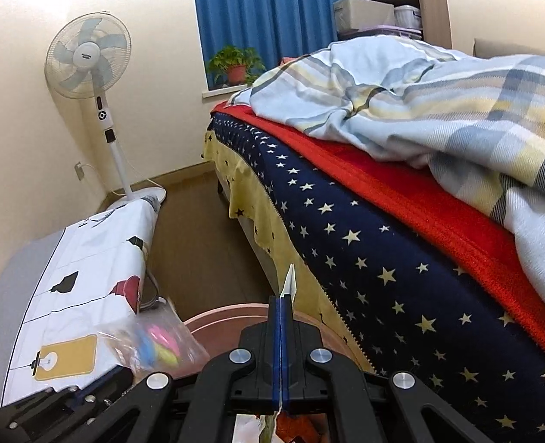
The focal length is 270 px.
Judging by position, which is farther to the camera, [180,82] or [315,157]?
[180,82]

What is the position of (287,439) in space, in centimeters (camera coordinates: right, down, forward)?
(2.1, 32.7, 29.9)

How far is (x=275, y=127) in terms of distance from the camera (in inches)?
15.81

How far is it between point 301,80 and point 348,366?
0.554 metres

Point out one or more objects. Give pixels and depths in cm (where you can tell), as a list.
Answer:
- plaid duvet [473, 100]: 15.6 cm
- potted plant [236, 65]: 157.2 cm
- green printed wrapper [290, 285]
- standing fan [90, 59]: 80.8 cm
- bed [365, 233]: 17.6 cm

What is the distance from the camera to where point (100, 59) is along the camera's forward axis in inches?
33.89

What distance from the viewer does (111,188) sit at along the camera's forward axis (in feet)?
4.747

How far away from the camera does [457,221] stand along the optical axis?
136mm

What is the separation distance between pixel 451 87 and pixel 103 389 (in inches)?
15.28

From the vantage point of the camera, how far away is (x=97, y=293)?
31.9 centimetres

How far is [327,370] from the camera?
0.068 metres

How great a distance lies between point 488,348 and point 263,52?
238.0 centimetres

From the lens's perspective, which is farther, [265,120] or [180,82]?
[180,82]

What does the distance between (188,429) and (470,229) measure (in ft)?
0.545

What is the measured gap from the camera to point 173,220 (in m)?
1.210

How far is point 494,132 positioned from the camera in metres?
0.115

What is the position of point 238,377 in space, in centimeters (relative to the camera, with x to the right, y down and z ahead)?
(-1.1, 4.7, 7.0)

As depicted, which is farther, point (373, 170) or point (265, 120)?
point (265, 120)
